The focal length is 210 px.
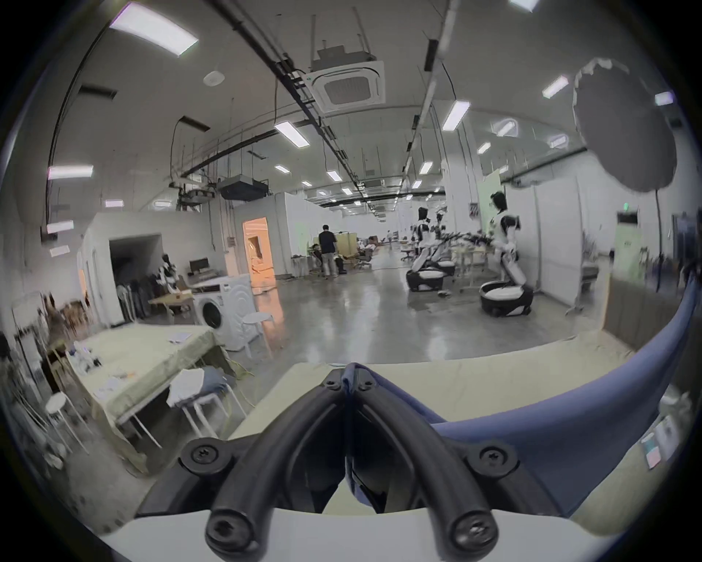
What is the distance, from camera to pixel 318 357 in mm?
2062

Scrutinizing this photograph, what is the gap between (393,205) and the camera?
776.3 cm

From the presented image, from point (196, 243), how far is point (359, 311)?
20.952 ft

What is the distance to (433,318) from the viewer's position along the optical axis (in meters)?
2.61

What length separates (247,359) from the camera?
2061mm

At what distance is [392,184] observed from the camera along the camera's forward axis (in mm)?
8003

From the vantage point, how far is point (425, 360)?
1.74 metres

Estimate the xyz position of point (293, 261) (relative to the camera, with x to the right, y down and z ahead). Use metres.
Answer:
(-2.067, -0.725, 7.151)

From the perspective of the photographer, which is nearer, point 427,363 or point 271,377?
point 427,363

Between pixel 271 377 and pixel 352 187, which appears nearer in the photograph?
pixel 271 377

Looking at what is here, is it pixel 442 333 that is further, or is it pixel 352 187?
pixel 352 187

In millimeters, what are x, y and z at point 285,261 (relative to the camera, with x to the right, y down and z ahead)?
(-2388, -727, 7251)

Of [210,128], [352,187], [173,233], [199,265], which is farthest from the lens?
[352,187]

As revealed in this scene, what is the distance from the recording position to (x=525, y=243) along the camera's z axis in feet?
9.50

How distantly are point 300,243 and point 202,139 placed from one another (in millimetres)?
5319

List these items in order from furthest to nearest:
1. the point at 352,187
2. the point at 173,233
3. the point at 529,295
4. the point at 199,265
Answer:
the point at 352,187 > the point at 199,265 > the point at 173,233 > the point at 529,295

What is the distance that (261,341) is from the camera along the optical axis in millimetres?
2530

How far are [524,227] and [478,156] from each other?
339.2 centimetres

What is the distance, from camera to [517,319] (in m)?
2.00

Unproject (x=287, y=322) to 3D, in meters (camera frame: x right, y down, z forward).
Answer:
(-1.032, 0.658, 3.220)

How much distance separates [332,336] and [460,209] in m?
5.22

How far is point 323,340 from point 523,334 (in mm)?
2335

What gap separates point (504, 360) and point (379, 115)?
24.406 ft
